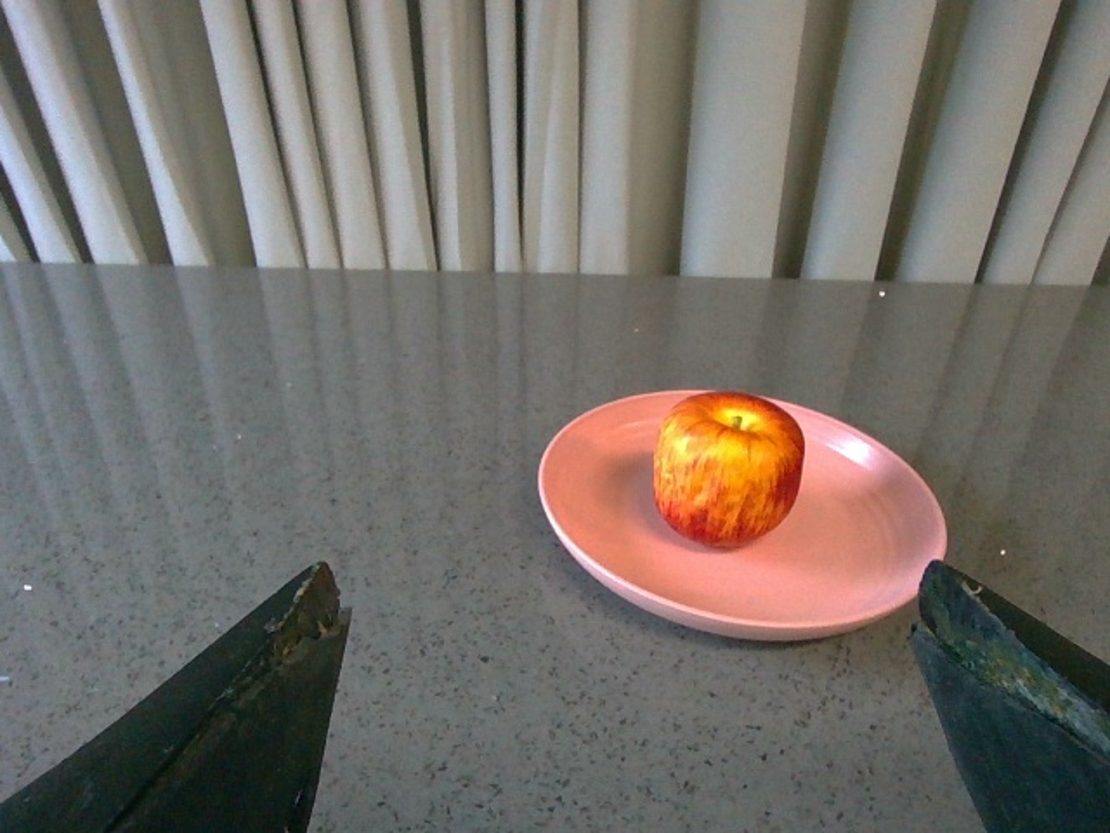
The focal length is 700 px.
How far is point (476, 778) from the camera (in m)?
0.23
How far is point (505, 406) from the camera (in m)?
0.47
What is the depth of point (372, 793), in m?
0.23
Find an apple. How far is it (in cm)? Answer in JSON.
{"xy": [729, 465], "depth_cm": 29.8}
